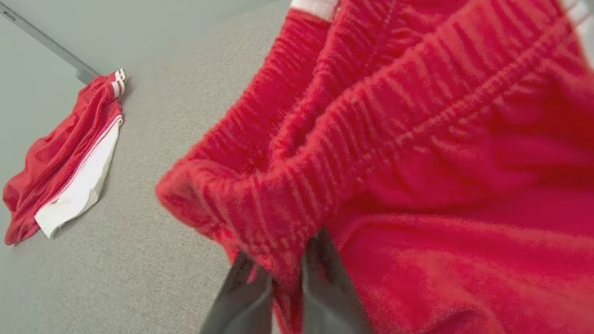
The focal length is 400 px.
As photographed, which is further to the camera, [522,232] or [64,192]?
[64,192]

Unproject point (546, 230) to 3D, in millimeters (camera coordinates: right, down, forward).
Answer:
(83, 22, 139)

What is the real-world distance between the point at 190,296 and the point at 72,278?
0.19 metres

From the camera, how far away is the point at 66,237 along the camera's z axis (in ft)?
1.34

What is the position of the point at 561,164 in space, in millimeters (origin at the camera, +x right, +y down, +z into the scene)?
(83, -1, 131)

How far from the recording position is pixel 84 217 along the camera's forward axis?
398mm

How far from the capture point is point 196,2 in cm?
87.2

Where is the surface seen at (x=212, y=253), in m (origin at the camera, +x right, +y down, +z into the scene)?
(-0.053, 0.055, 0.250)

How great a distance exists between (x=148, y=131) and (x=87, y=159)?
0.390 ft

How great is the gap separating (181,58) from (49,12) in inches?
35.19

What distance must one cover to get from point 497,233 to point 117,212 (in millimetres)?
314

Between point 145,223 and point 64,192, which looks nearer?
point 145,223

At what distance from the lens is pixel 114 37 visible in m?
1.11

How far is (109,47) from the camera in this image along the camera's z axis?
3.827 feet

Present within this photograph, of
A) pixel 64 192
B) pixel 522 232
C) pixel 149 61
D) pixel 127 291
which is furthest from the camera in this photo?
pixel 149 61

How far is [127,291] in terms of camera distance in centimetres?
28.9

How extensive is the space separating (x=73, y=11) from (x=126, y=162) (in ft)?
2.88

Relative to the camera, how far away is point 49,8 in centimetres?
108.7

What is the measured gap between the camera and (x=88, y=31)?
1.13m

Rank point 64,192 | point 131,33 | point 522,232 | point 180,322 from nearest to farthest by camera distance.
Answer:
point 522,232
point 180,322
point 64,192
point 131,33

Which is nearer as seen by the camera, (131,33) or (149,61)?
(149,61)

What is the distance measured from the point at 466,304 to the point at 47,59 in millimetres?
1453

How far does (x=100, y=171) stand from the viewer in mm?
409
